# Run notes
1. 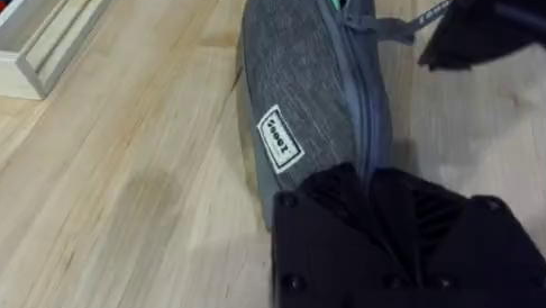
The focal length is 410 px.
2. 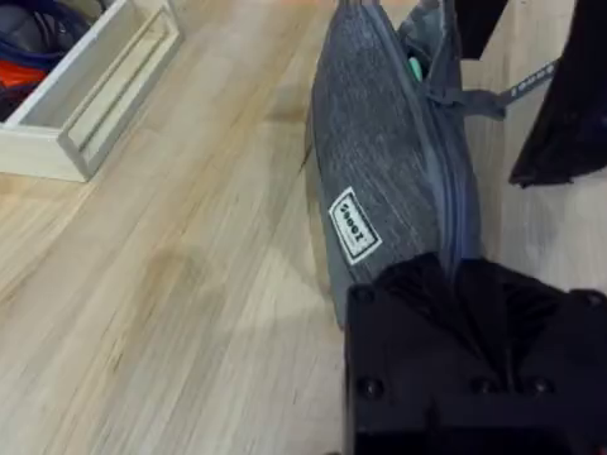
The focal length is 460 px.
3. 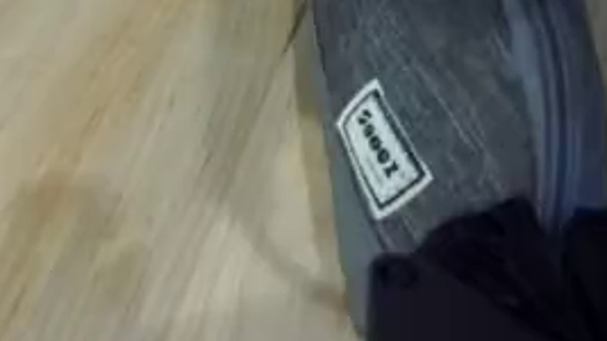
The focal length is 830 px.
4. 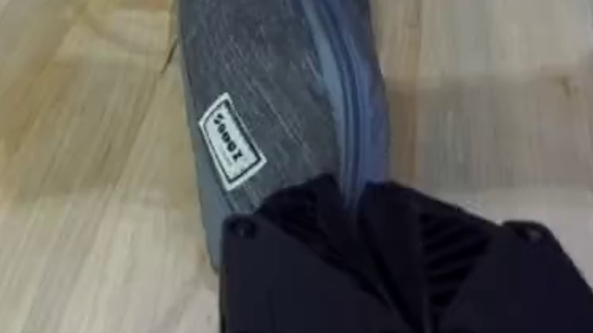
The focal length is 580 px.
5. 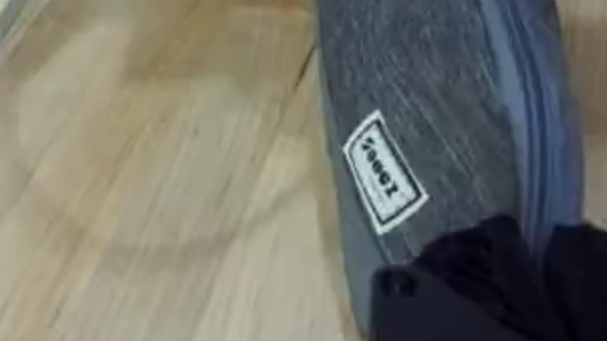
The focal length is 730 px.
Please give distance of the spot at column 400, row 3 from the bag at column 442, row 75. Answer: Roughly 3.8cm.
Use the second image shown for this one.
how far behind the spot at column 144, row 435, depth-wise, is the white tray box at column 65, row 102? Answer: Roughly 12.0cm.
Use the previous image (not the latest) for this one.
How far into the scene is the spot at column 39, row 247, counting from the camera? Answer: About 24.9cm from the camera.
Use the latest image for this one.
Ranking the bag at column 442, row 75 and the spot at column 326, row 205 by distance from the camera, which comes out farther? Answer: The spot at column 326, row 205 lies farther out.
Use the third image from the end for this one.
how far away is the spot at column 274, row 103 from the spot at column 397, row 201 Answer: My estimate is 9.4cm.
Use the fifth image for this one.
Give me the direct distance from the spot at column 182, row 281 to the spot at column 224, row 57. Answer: I get 11.4cm.
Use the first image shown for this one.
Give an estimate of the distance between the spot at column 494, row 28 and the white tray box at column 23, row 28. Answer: I get 34.4cm.
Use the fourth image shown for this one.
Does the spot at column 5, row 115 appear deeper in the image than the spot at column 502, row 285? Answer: Yes
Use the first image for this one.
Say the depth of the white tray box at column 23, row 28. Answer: Somewhere near 32.8cm.
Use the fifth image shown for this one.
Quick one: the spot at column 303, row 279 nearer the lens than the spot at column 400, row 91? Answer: No
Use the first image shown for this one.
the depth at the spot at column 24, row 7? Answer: About 32.8cm.
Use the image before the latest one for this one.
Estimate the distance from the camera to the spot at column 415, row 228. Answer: It's roughly 13.6cm from the lens.
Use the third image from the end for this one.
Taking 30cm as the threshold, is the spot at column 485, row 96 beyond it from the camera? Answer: No
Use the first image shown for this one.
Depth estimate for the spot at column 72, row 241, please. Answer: Estimated at 25.2cm.
